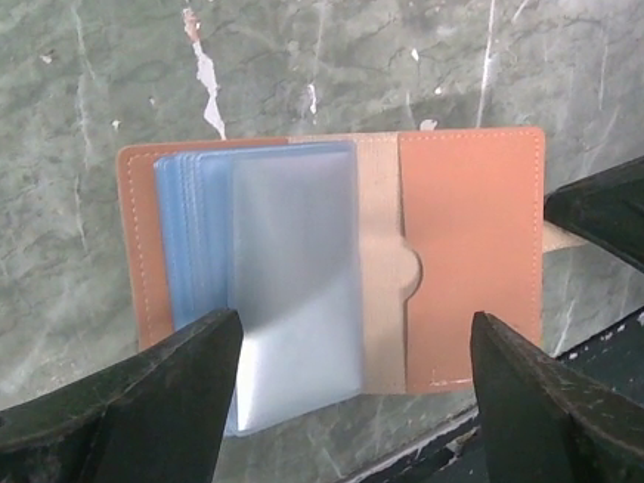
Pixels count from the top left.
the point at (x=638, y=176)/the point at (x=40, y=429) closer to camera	the point at (x=40, y=429)
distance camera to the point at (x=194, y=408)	5.0 in
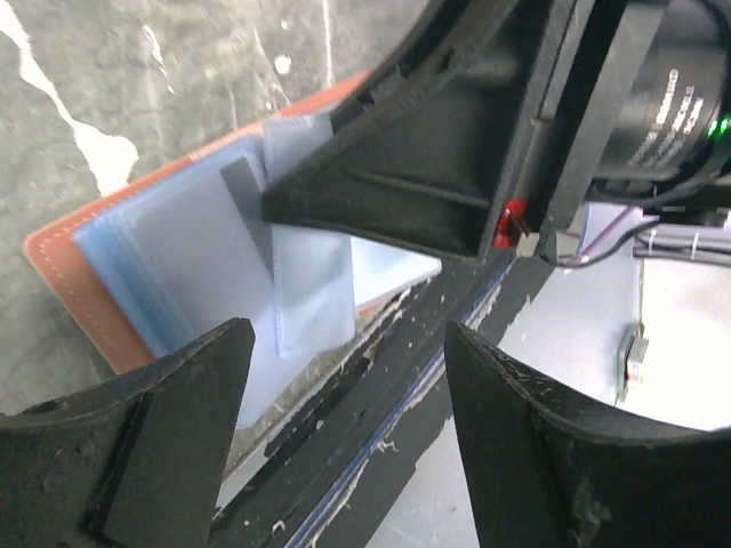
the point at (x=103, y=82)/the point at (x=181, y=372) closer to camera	the point at (x=181, y=372)
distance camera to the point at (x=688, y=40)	4.9 in
